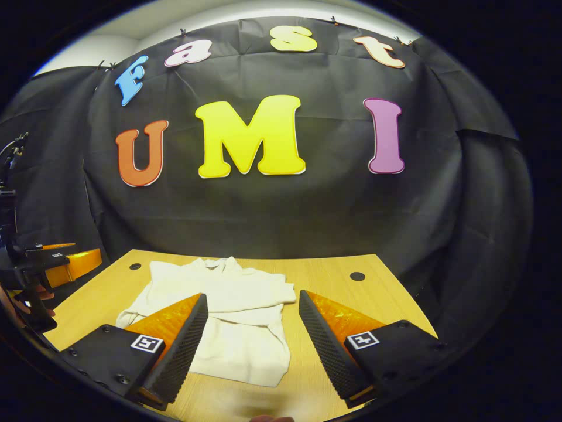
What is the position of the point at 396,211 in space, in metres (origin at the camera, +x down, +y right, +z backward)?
(-0.002, 0.448, -0.630)

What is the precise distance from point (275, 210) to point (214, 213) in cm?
22.0

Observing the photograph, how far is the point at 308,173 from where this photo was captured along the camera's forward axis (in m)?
0.591

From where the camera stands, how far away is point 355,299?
1.525 feet

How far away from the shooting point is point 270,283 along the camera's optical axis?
0.547 meters

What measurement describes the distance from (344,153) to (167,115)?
0.666 metres

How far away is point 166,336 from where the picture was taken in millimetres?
68

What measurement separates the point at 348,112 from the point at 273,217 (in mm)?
492

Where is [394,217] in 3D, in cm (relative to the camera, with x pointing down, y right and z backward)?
(2.6, 44.8, -64.0)

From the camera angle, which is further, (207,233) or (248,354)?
(207,233)

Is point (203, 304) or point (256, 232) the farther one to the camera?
point (256, 232)

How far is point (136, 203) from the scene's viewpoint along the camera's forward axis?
25.00 inches

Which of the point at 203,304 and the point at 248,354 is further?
the point at 248,354

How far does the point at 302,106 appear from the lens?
0.528 metres

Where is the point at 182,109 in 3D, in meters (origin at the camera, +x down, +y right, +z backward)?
(-0.435, -0.345, -0.535)

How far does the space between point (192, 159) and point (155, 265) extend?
1.512ft

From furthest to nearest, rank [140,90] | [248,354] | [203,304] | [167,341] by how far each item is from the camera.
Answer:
[140,90] > [248,354] > [203,304] > [167,341]

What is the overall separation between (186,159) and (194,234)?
0.331 metres

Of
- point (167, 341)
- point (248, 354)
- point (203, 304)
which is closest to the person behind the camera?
point (167, 341)

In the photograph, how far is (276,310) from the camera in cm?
42.3

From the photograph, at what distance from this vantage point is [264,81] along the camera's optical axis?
509mm

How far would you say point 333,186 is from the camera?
1.982ft

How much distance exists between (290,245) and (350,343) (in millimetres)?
625
